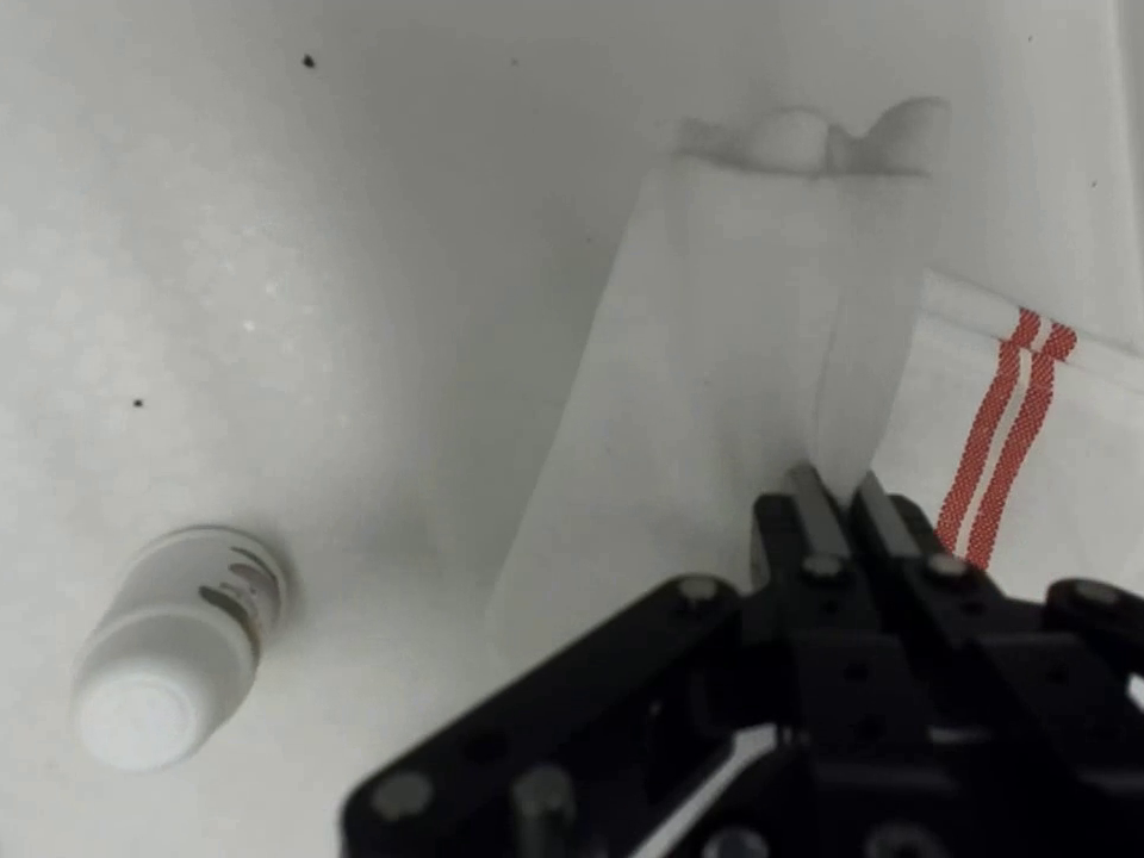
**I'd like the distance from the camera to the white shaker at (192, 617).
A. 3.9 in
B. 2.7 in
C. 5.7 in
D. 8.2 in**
D.

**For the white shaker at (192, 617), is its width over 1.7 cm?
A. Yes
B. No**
A.

